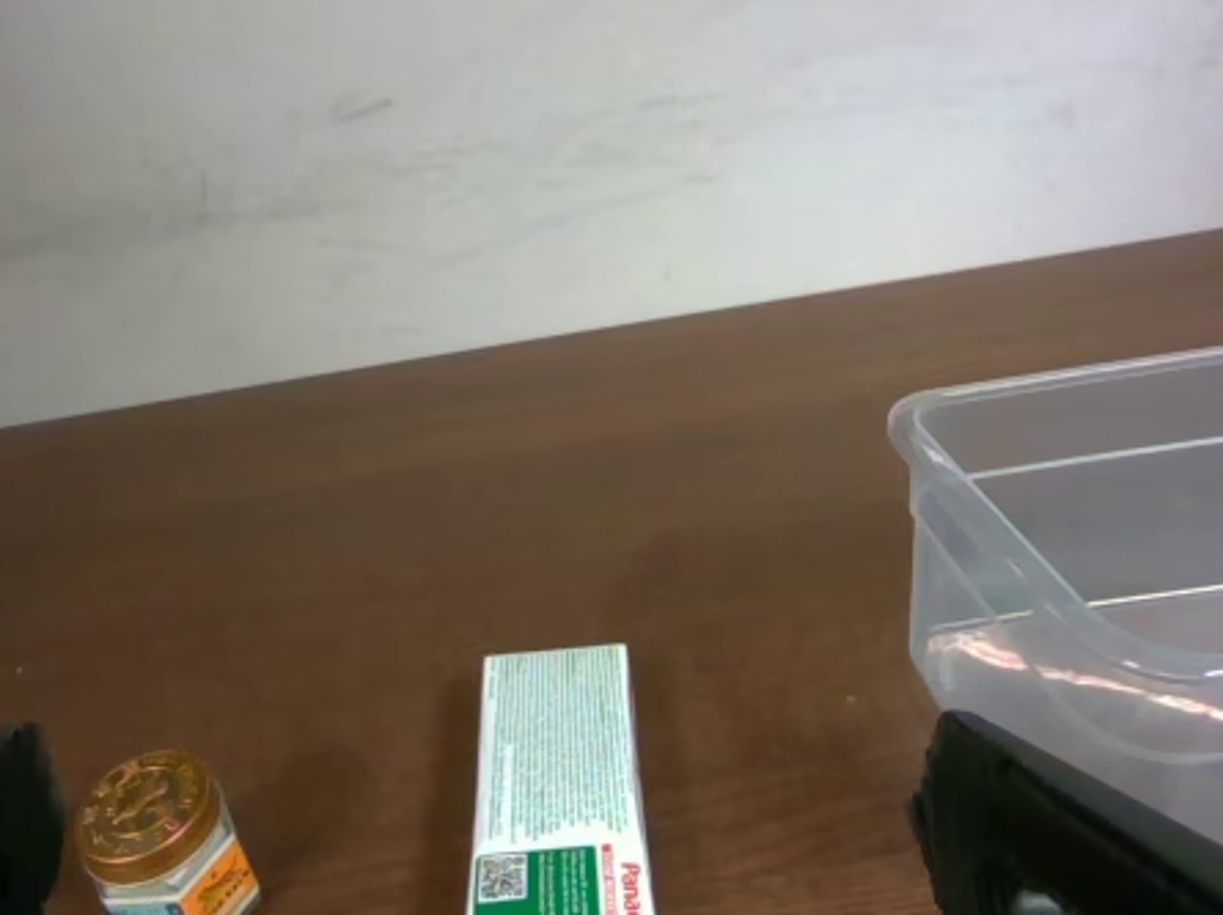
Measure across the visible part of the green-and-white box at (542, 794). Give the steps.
Physical span ≈ 4.7 cm
Opposite edges: (479, 794), (638, 794)
Span in the image = 638 − 479 = 159 px
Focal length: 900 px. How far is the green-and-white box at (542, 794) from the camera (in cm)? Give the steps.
Distance from the camera = focal length × physical span ÷ span in the image = 900 × 4.7 ÷ 159 = 26.6 cm
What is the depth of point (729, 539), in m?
0.403
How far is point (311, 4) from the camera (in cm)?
52.3
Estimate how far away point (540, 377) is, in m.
0.579
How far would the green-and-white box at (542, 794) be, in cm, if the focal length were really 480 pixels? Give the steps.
Distance from the camera = focal length × physical span ÷ span in the image = 480 × 4.7 ÷ 159 = 14.2 cm
